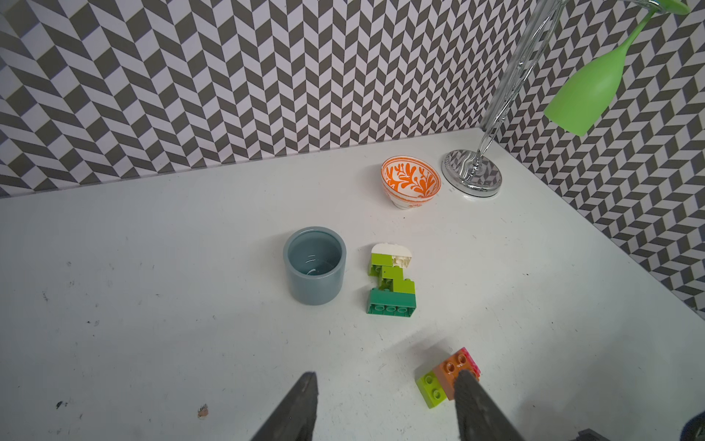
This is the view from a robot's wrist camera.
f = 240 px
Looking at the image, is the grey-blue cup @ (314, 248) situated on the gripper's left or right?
left

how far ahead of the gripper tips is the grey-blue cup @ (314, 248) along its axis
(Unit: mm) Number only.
242

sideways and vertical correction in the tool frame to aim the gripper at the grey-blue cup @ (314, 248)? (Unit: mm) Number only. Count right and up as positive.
(-84, -84)

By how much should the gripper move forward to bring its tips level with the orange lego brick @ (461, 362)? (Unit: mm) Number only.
129

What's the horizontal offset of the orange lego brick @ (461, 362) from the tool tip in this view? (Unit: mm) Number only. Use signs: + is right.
+99

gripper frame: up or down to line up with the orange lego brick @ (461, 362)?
down

